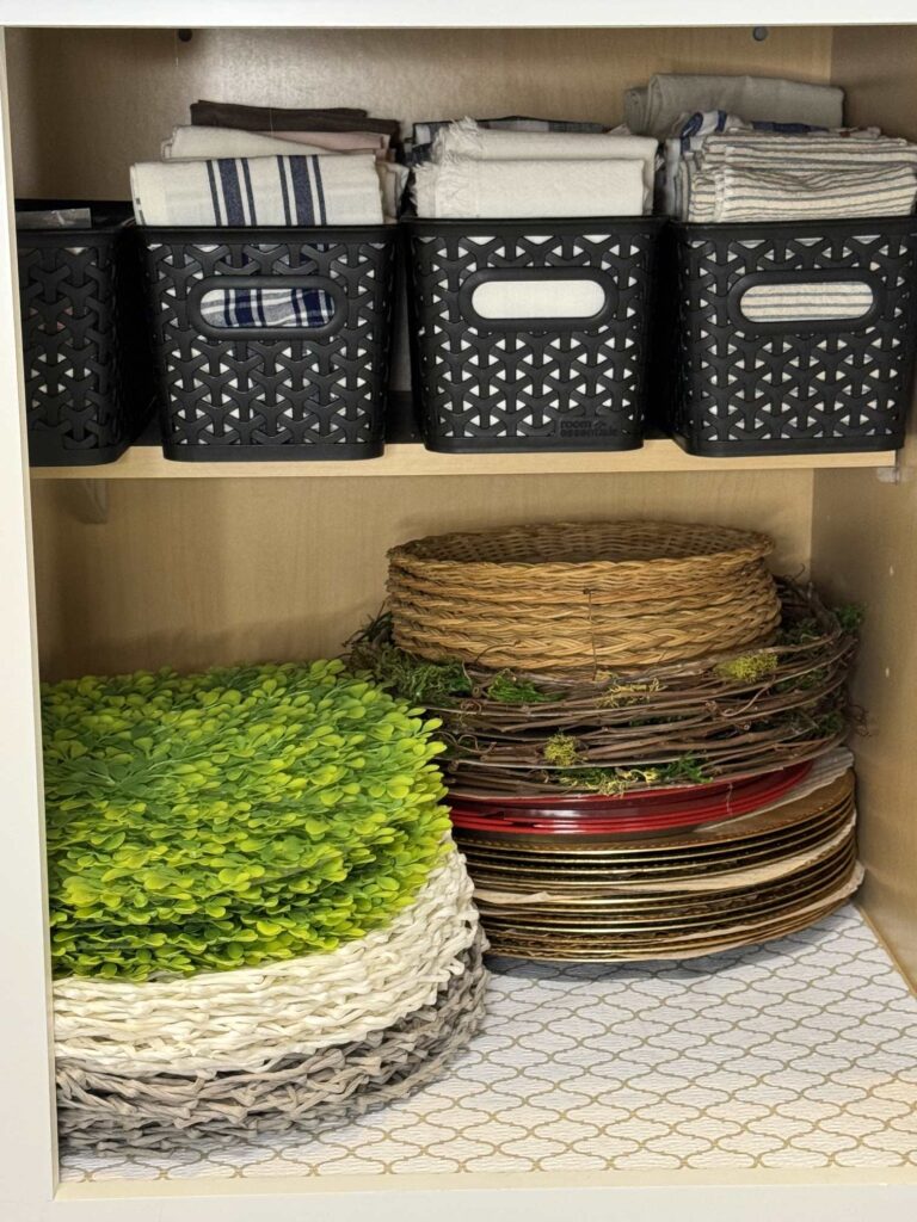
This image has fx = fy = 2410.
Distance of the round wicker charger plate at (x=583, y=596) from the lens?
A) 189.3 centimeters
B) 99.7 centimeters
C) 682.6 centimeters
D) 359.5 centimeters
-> A
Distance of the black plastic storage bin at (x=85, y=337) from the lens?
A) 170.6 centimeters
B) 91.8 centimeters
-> A
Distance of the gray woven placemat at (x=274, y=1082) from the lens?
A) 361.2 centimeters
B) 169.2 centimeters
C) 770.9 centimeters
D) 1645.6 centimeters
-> B
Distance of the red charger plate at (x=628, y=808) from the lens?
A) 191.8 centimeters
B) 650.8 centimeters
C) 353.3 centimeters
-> A
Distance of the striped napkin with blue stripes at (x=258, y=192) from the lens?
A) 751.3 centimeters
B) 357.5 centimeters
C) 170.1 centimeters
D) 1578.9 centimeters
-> C
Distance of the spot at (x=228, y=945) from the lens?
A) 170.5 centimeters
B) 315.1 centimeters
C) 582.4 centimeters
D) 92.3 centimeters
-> A
